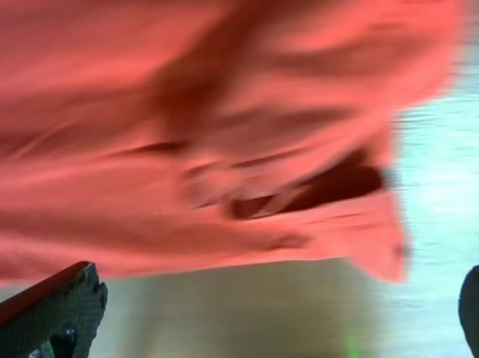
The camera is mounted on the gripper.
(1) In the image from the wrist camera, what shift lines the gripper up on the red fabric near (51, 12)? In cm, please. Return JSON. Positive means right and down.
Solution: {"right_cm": -10.3, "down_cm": -5.3}
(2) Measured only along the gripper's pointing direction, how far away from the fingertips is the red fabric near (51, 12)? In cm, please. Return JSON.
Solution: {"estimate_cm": 10.7}
